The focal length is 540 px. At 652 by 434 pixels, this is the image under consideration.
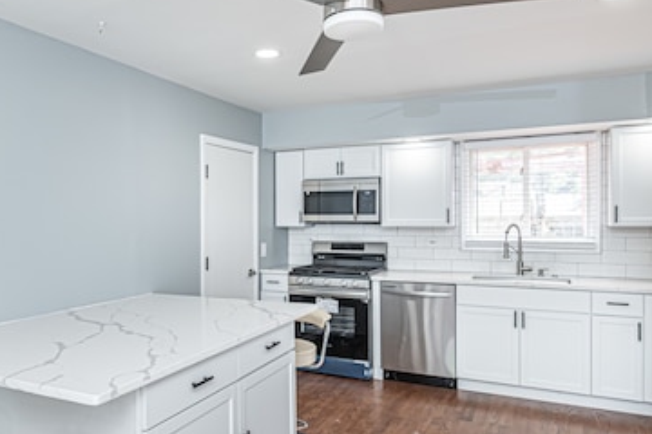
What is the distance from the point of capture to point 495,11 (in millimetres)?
2790

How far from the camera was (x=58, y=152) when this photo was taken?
284 centimetres

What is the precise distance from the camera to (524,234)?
15.7 feet

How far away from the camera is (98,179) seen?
3.11m

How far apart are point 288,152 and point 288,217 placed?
63 cm

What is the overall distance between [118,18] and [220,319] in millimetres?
1569

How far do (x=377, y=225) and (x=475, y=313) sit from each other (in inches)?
50.9

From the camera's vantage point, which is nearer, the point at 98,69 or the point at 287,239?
the point at 98,69

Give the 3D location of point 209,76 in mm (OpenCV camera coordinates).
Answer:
(-826, -971, 3761)

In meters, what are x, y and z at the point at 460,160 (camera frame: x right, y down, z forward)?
(1.15, -0.49, 4.96)

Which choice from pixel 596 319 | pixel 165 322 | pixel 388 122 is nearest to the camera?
pixel 165 322

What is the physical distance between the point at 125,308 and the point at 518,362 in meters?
2.94

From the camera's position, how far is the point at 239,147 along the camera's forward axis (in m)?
4.72

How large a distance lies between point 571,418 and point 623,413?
42 centimetres

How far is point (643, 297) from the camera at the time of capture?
12.8 ft

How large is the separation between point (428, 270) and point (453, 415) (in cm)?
150

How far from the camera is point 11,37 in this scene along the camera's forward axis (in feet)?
8.54

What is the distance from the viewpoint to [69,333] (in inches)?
89.6

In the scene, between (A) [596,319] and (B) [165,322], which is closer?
(B) [165,322]

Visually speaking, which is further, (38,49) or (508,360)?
(508,360)

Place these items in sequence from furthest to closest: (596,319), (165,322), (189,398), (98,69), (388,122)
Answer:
(388,122), (596,319), (98,69), (165,322), (189,398)

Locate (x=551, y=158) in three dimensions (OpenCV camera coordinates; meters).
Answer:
(1.82, -0.47, 4.74)

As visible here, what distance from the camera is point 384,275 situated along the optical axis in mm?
4781
